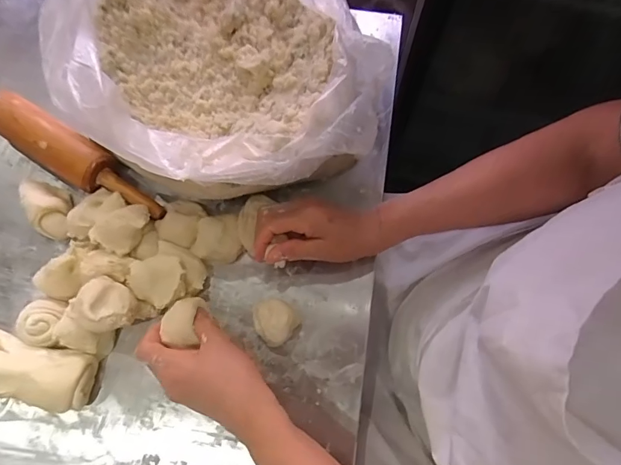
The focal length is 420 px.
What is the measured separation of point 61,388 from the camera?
0.410m

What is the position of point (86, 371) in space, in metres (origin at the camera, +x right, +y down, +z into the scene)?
(-0.230, 0.143, 0.428)

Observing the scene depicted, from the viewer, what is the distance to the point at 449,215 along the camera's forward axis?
430 millimetres

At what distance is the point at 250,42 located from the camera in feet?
1.468

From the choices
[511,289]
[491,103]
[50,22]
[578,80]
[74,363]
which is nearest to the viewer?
[511,289]

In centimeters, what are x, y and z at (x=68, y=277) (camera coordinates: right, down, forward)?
(-26.2, 4.8, 45.1)

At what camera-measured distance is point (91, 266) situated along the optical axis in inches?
16.93

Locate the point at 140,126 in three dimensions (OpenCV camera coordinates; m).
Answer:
(-0.151, -0.094, 0.370)

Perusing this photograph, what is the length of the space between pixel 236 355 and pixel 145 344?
88 mm

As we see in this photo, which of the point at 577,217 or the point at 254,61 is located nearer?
the point at 577,217

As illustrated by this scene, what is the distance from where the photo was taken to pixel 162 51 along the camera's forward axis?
46.0 cm

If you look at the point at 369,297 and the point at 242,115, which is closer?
the point at 242,115

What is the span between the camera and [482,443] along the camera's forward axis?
329 mm

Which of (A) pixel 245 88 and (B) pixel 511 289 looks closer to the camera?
(B) pixel 511 289

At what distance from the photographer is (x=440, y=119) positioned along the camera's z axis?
1.001 m

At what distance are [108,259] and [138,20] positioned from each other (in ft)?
0.864

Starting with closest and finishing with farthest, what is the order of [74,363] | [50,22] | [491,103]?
1. [50,22]
2. [74,363]
3. [491,103]

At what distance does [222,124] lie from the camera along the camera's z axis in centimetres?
42.1

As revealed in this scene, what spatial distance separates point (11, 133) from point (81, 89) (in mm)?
217

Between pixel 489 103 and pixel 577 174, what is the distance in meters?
0.626

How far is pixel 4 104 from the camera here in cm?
48.8

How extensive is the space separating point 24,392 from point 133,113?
30.2 centimetres

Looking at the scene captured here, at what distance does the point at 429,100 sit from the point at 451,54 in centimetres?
13.2
